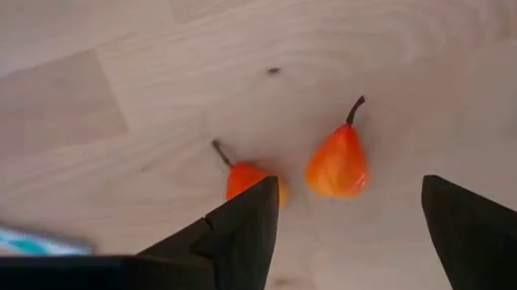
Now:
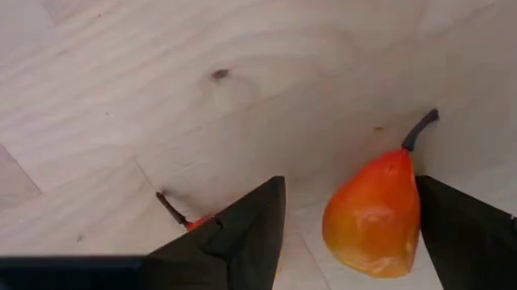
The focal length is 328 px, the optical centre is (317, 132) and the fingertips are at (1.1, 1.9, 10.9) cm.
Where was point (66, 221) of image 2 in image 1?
[140, 154]
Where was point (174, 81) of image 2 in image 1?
[244, 70]
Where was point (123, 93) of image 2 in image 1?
[208, 72]
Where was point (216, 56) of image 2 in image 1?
[274, 59]
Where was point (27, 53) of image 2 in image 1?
[153, 37]
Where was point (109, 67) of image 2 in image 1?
[204, 55]
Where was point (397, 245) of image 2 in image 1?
[350, 181]
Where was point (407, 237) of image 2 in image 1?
[355, 176]
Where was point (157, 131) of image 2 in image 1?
[224, 99]
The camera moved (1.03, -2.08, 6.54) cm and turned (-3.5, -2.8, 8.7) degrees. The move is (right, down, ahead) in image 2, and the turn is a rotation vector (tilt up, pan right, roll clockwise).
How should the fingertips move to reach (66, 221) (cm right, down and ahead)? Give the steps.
Match in image 1: (140, 154)
Lens distortion: small
With the camera's turn undone = (140, 154) rotated by (3.5, 2.8, -8.7) degrees = (165, 158)
Parallax in x = 165 - 66 = 99 px
Pixels from centre = 165 - 317 = -152 px
Depth = (focal length · move right - pixels from centre · move ahead) / parallax = (328 · 1.03 - (-152) · 6.54) / 99 = (337.84 - (-994.08)) / 99 = 1331.92 / 99 = 13.5 cm
Right of the camera ≈ -10.5 cm
Down from the camera ≈ 3.7 cm
Offset = (right, down, depth) - fingertips = (-10.5, 3.7, 13.5) - (1.1, 1.9, 10.9) = (-11.6, 1.8, 2.6) cm
If I closed now, would that point be between the fingertips? no
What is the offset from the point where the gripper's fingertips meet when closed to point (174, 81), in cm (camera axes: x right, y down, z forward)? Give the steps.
Match in image 1: (244, 70)
Lens distortion: small
With the camera's turn undone = (244, 70) rotated by (3.5, 2.8, -8.7) degrees = (250, 60)
Parallax in x = 250 - 174 = 76 px
Pixels from centre = 250 - 317 = -67 px
Depth = (focal length · move right - pixels from centre · move ahead) / parallax = (328 · 1.03 - (-67) · 6.54) / 76 = (337.84 - (-438.18)) / 76 = 776.02 / 76 = 10.2 cm
Right of the camera = (x - centre x) · depth / focal length = (174 - 317) · 10.2 / 328 = -4.4 cm
Down from the camera = (y - centre y) · depth / focal length = (81 - 132) · 10.2 / 328 = -1.6 cm
Offset = (right, down, depth) - fingertips = (-4.4, -1.6, 10.2) - (1.1, 1.9, 10.9) = (-5.5, -3.5, -0.7) cm
If I closed now, would that point be between the fingertips? no
